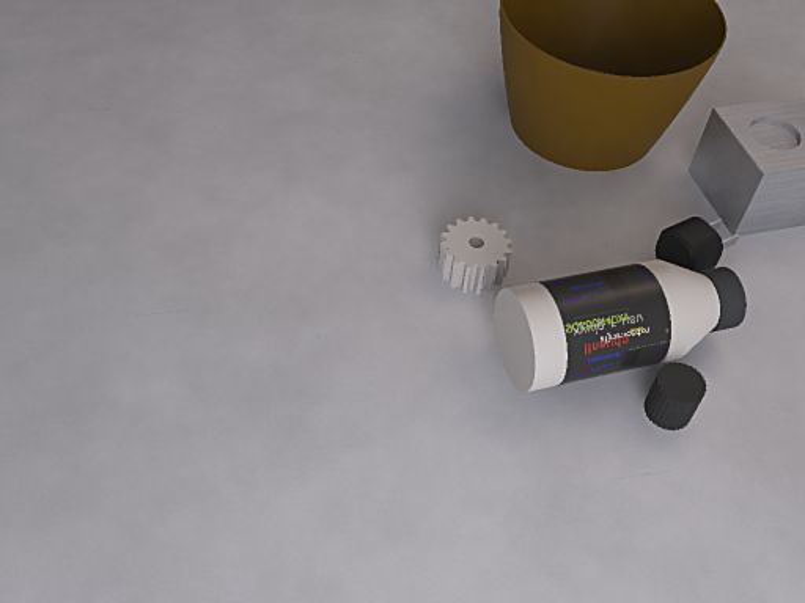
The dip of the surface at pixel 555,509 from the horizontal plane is 0 degrees.
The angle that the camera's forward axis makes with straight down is 40 degrees.
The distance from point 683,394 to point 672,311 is 3.7 cm.
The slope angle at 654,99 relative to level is 79 degrees.
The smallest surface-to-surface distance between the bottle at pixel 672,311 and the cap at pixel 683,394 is 0.4 cm.
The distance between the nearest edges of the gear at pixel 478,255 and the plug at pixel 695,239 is 7.9 cm.
